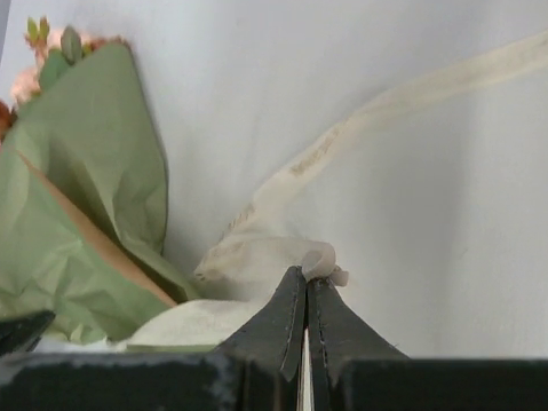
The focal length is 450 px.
Prompt: Could you estimate how far pixel (315, 274) is from the camera?
Response: From where the picture was taken, pixel (315, 274) is about 13.2 centimetres away.

Prompt: distance from pixel (230, 208) to pixel (140, 147)?
Response: Pixel (140, 147) lies at a distance from pixel (230, 208) of about 11.2 centimetres.

Prompt: How far into the scene is pixel (301, 173), counting from the camera?
Response: As far as I can tell, pixel (301, 173) is 39.7 centimetres from the camera.

Prompt: Pixel (185, 10) or pixel (230, 208): which one is nearer the camera?
Response: Of pixel (185, 10) and pixel (230, 208), the lower depth value goes to pixel (230, 208).

Prompt: Estimate how far from the lens pixel (56, 53) is.
Response: The camera is separated from pixel (56, 53) by 50.4 centimetres.

Prompt: Is it pixel (140, 147) or pixel (87, 25) that's closer to the camera?
Response: For pixel (140, 147) versus pixel (87, 25), closer to the camera is pixel (140, 147).

Prompt: In three-dimensional space, how far apart are pixel (315, 274) and pixel (87, 25)?
Response: The vector from pixel (315, 274) to pixel (87, 25) has a length of 58.9 centimetres.

